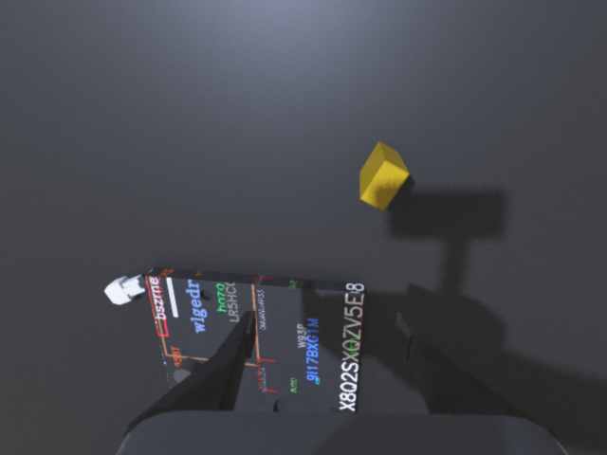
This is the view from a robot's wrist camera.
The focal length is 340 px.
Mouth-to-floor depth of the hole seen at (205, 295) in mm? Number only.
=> 4
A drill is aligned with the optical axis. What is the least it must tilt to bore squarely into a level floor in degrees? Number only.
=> 25
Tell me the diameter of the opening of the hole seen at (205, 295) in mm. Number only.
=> 9
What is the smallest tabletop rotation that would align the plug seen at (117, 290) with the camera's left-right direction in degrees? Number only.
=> 25
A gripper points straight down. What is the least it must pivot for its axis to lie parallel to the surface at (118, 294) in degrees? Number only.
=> 90
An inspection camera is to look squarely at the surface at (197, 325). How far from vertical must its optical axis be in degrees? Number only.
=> 0
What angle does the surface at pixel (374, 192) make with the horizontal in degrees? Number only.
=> 1
